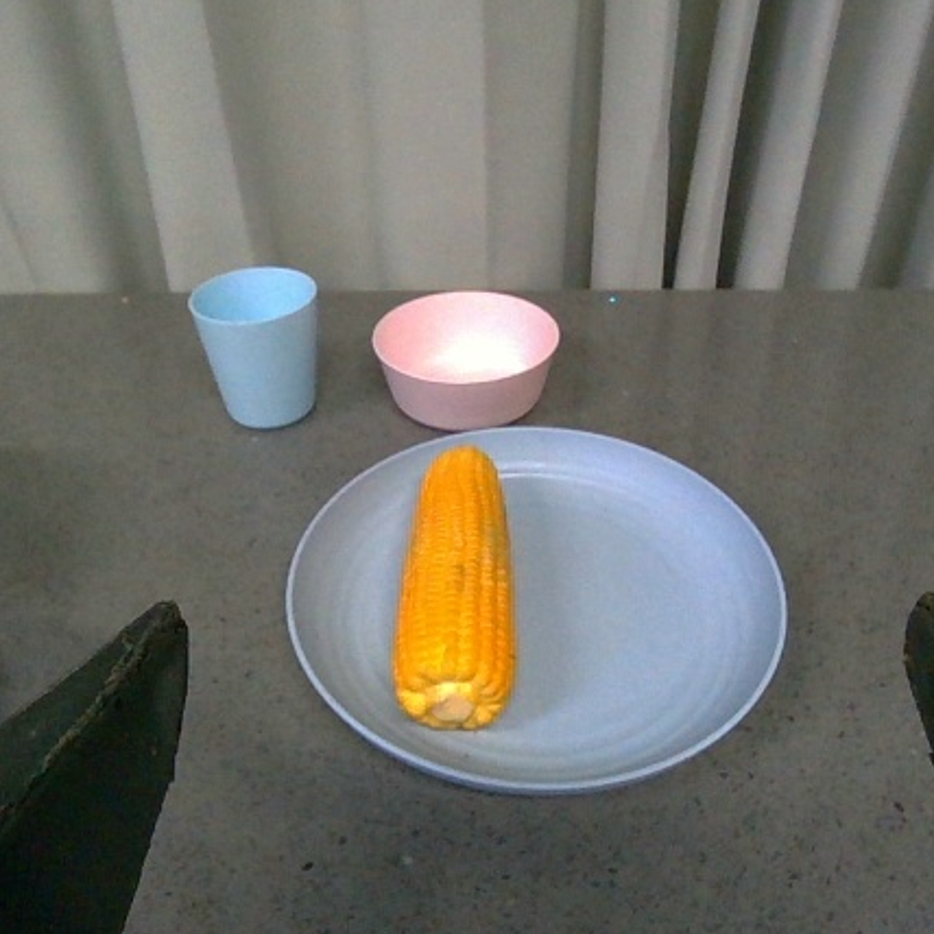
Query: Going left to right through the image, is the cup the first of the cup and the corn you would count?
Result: yes
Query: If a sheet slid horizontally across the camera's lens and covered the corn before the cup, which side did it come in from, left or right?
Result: right
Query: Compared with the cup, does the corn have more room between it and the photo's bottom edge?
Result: no
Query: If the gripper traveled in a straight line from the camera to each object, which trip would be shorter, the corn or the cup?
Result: the corn
